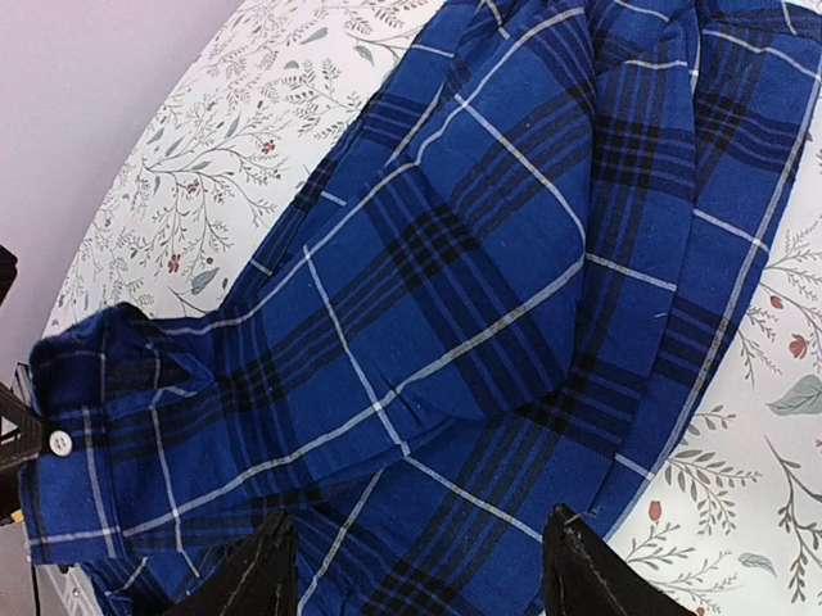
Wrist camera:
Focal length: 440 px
Operator: Which of the image's two halves, right or left, should you print if you want the white button at (58, 442) in the print?
Robot: Left
Operator: For someone facing the lens head-on, which arm, right or left, would have to reach across their body to touch the white button at (58, 442)?
Robot: Left
